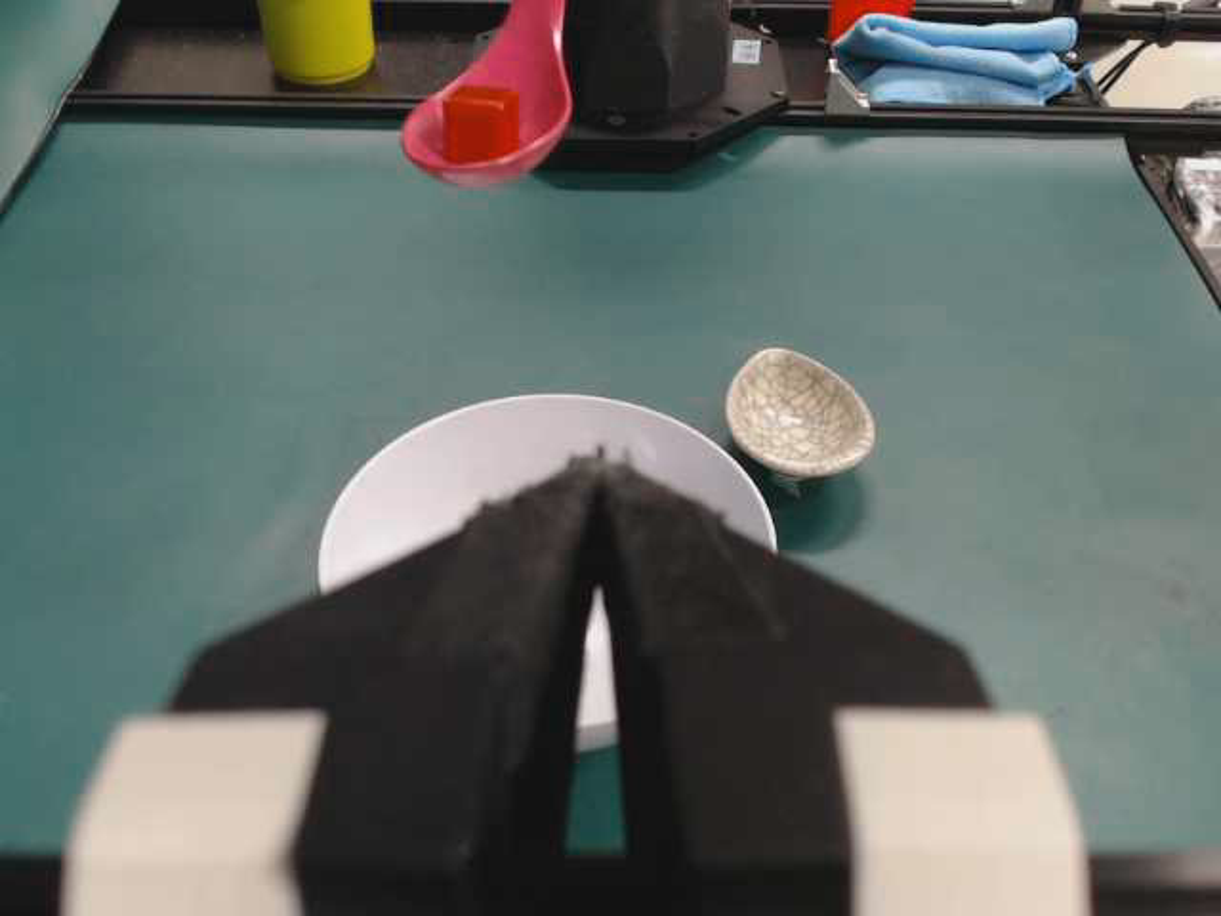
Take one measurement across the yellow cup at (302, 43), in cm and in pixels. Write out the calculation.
True size ≈ 7.1 cm
Endpoints: (264, 43), (374, 43)
Apparent size = 374 - 264 = 110 px
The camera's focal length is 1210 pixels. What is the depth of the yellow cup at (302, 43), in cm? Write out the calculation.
Distance = focal length · true size / apparent size = 1210 · 7.1 / 110 = 78.1 cm
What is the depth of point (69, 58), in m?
0.776
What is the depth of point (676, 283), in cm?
60.1
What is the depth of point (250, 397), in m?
0.523
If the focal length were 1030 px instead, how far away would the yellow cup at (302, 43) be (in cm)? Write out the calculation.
Distance = focal length · true size / apparent size = 1030 · 7.1 / 110 = 66.5 cm
